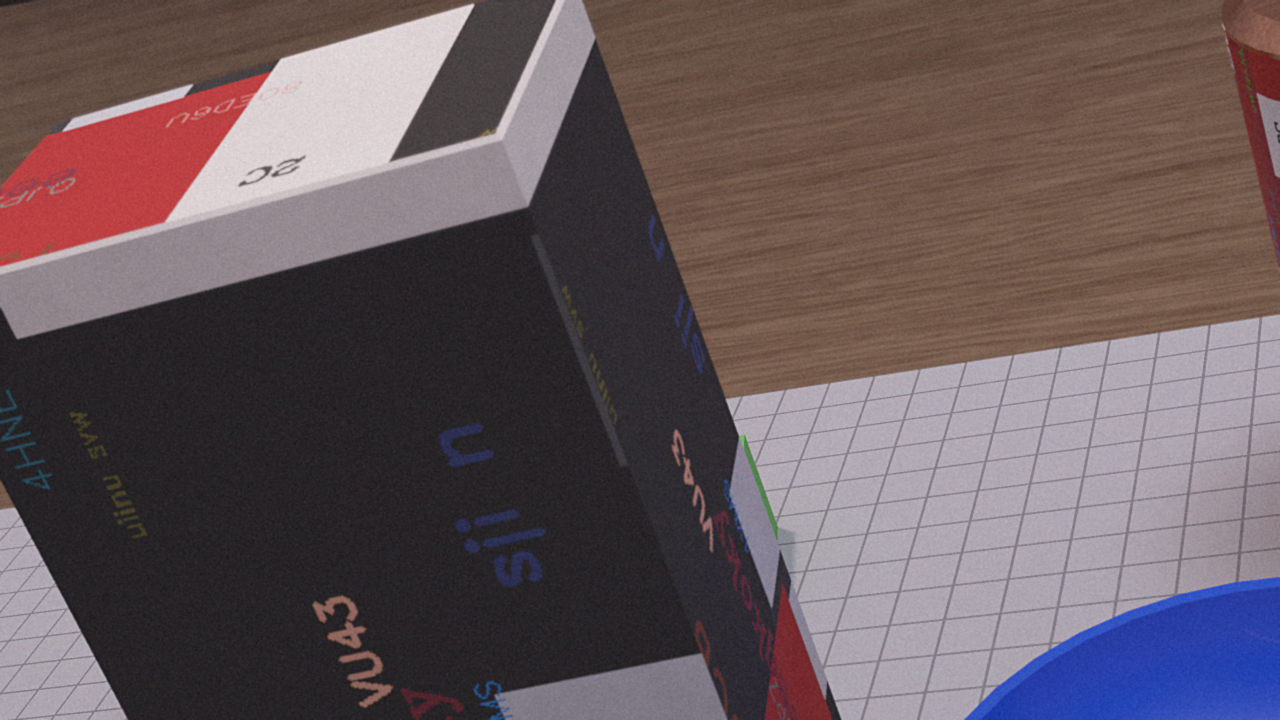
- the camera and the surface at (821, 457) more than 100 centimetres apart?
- no
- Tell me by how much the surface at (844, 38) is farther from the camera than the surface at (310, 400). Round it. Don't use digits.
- two hundred ninety-five centimetres
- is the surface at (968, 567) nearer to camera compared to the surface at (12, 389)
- no
